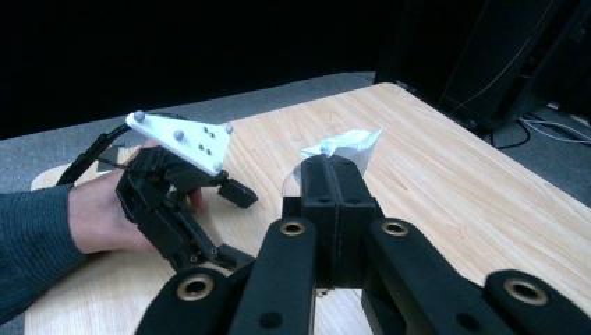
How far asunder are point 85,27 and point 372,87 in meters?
1.056

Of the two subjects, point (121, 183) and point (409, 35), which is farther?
point (409, 35)

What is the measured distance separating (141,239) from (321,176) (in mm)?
213

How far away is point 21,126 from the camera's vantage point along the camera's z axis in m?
1.152

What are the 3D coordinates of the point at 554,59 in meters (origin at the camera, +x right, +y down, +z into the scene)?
(1.074, -0.446, 1.247)

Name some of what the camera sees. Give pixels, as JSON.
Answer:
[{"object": "small crumpled white paper scrap", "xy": [344, 145]}]

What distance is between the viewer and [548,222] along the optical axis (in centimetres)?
36.5

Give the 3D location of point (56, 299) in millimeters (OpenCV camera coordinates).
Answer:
(-208, 115, 262)

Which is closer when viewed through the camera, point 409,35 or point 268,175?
point 268,175

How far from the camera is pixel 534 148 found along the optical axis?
1.521 meters

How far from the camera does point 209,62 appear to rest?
4.444ft

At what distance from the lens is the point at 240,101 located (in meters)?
1.553

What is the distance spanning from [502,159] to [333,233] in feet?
1.551

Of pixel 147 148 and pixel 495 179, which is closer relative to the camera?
pixel 147 148

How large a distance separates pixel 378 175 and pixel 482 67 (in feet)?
3.871

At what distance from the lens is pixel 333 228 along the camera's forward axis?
0.081m

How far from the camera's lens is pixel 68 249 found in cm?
24.2

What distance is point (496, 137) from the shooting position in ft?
5.166
